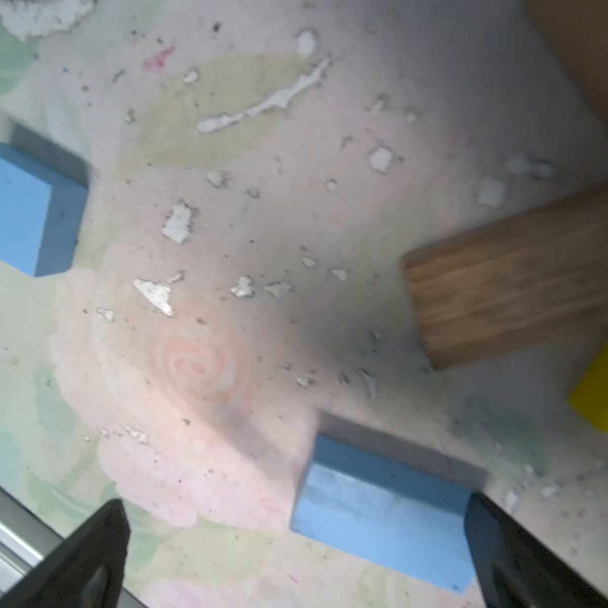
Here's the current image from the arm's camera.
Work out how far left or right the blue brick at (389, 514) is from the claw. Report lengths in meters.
0.031m right
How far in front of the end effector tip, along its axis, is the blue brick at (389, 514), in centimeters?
0.8cm
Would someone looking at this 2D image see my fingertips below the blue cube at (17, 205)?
yes
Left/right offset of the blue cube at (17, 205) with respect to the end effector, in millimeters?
80mm left
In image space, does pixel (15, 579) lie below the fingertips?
yes
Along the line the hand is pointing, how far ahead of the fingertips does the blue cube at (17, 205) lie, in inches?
1.5in
